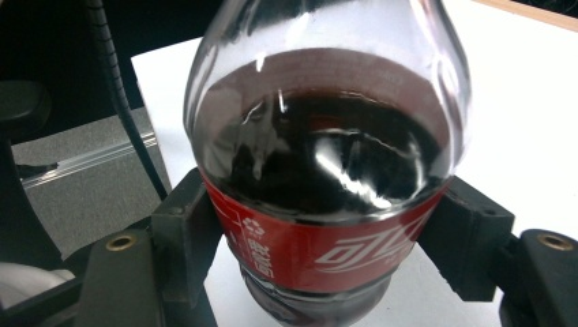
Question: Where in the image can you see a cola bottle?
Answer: column 327, row 169

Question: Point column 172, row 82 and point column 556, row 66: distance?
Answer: approx. 41.9 centimeters

